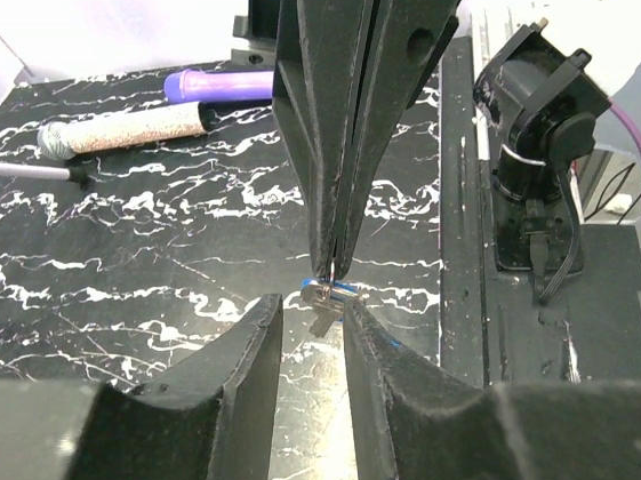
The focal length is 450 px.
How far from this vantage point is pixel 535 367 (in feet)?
1.144

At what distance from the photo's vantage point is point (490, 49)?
554 millimetres

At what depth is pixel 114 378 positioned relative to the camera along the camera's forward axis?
41.6 centimetres

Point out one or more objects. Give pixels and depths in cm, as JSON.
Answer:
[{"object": "tiny blue-headed key", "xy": [328, 297], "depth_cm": 16.4}]

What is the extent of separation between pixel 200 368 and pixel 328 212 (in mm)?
76

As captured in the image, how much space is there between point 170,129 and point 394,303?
1.187 feet

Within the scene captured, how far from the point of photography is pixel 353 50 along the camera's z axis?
127 millimetres

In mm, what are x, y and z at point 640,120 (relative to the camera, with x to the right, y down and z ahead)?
(323, -121, 452)

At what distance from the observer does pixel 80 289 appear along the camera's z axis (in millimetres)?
484

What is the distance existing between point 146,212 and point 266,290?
0.197 m

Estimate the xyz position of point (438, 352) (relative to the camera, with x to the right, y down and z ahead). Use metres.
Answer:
(0.098, 0.093, 0.369)

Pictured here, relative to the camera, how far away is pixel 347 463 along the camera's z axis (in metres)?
0.336

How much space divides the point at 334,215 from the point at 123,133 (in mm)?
511

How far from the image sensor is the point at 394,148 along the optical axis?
0.501 metres

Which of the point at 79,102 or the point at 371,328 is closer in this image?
the point at 371,328

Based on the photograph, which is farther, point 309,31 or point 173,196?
point 173,196

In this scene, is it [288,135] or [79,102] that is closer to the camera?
[288,135]

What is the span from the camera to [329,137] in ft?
0.452
